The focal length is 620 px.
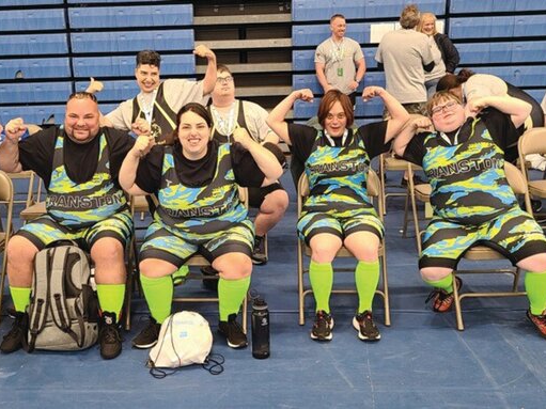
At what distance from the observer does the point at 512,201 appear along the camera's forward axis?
3.41 metres

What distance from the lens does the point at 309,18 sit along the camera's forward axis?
8262mm

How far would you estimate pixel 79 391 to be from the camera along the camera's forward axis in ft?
8.88

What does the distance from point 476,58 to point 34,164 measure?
658cm

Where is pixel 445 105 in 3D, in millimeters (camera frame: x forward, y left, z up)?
(3394, -910, 528)

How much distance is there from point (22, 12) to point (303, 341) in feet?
22.4

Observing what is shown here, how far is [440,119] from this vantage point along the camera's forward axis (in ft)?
11.2

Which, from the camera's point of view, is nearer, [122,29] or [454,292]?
[454,292]

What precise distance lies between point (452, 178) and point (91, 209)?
1949 millimetres

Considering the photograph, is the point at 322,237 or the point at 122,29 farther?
the point at 122,29

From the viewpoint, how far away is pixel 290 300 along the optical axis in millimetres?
3752

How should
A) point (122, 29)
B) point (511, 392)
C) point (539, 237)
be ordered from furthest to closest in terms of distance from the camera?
point (122, 29)
point (539, 237)
point (511, 392)

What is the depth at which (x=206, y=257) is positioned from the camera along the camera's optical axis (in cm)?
317

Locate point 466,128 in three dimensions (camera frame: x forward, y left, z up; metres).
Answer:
(3.47, -1.04, 0.41)

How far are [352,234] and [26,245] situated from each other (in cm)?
166

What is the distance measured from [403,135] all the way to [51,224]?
1.98 metres

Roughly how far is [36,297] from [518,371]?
2.29 m

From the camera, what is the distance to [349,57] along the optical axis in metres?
7.84

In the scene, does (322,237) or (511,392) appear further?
(322,237)

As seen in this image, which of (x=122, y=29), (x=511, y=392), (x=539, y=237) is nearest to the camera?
(x=511, y=392)

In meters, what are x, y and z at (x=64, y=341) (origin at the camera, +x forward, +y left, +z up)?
(3.03, 1.04, -0.68)

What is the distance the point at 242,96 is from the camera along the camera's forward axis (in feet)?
28.5

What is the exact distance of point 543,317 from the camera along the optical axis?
3286 mm
